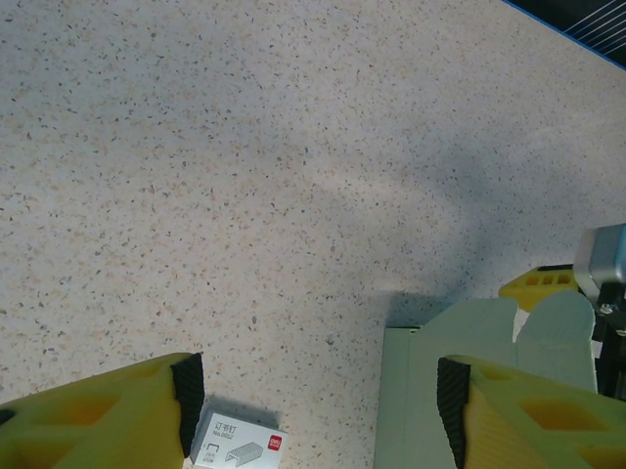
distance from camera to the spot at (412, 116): 14.9 inches
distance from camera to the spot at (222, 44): 11.6 inches
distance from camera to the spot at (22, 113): 8.9 inches
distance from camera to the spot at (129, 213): 9.6 inches
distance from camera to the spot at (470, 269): 15.0 inches
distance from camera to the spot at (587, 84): 22.0 inches
